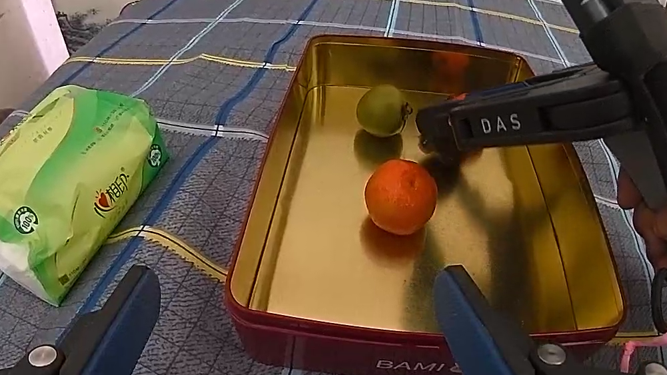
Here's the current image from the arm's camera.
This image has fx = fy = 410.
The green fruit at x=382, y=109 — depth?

271 mm

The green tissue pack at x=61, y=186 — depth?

198 mm

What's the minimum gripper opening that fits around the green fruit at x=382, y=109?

35 mm

